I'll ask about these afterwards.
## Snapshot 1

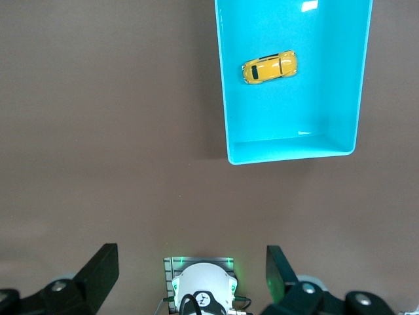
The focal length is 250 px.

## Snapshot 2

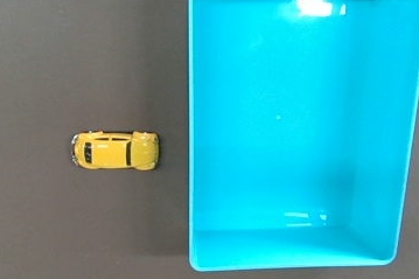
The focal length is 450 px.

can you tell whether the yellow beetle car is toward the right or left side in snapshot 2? Left
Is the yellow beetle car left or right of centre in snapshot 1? Right
